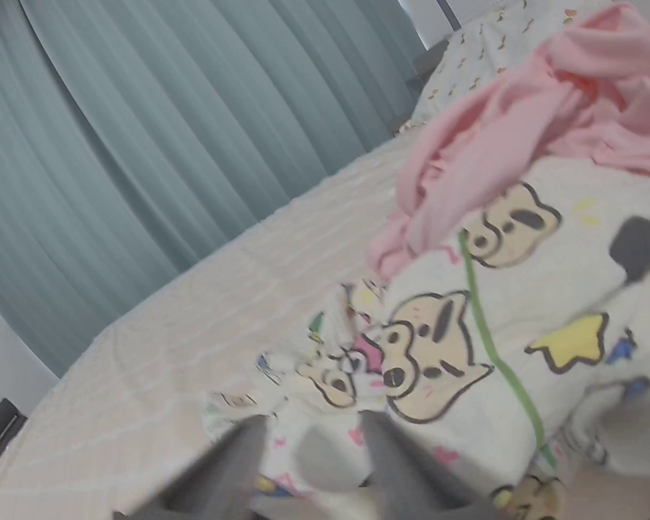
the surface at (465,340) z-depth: 8 cm
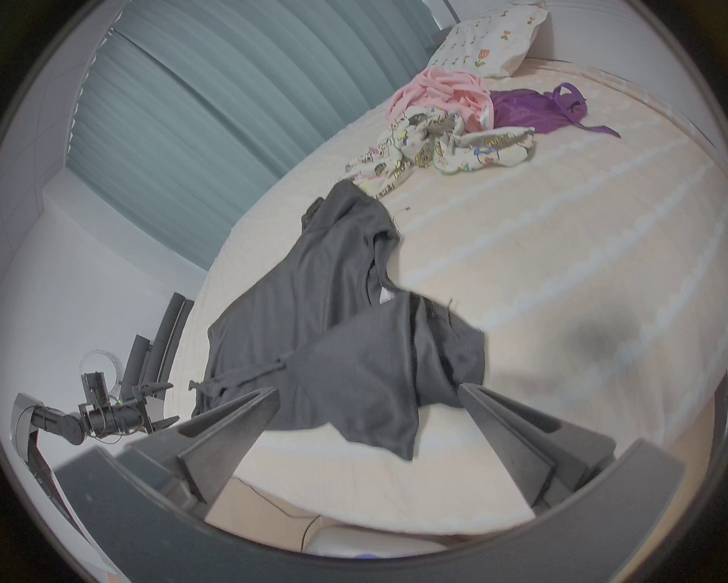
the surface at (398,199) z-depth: 30 cm
